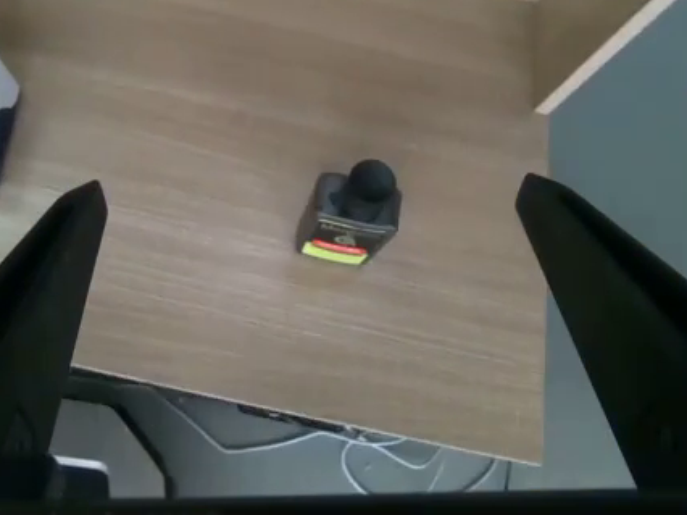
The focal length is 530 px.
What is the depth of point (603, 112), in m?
1.54
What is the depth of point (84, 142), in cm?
48.1
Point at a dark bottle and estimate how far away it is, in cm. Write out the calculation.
Position in the image: (350, 220)
Endpoints: (310, 201), (399, 221)
Apparent span = √((399 - 310)² + (221 - 201)²) = 91 px
Physical span ≈ 6.6 cm
Distance from the camera = focal length · physical span / apparent span = 530 · 6.6 / 91 = 38.4 cm
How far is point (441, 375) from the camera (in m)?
0.44
